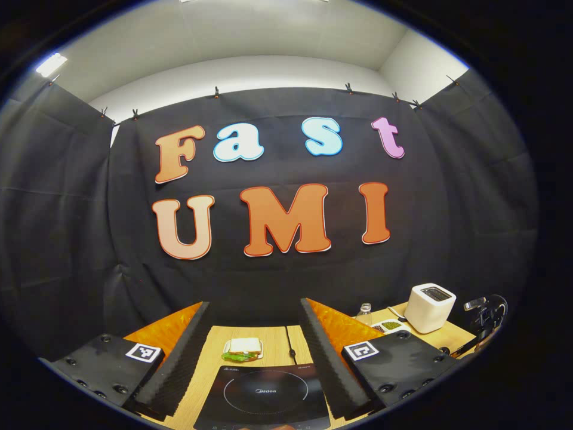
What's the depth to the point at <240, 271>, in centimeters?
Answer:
approximately 69.1 cm
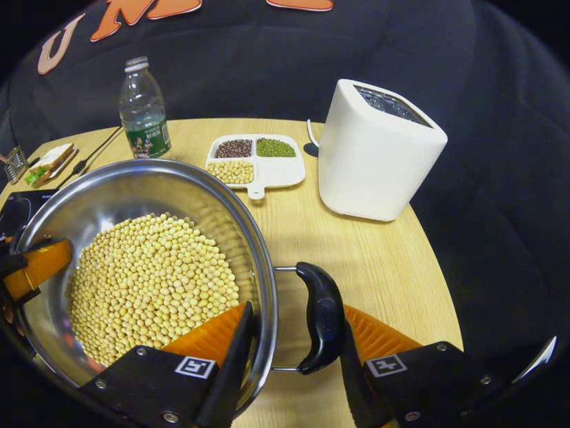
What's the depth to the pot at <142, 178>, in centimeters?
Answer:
approximately 18.6 cm
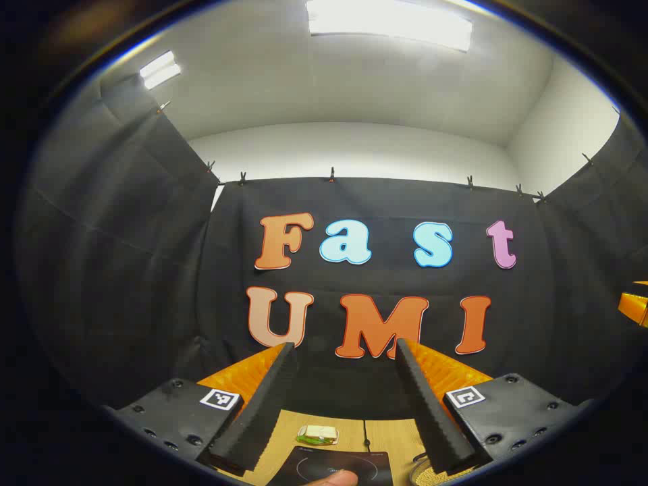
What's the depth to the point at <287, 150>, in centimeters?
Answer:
approximately 213.5 cm
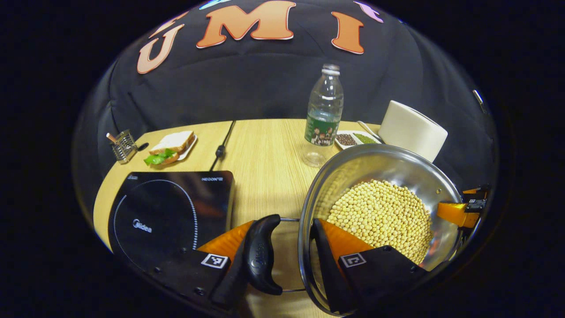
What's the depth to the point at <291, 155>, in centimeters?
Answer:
approximately 33.2 cm
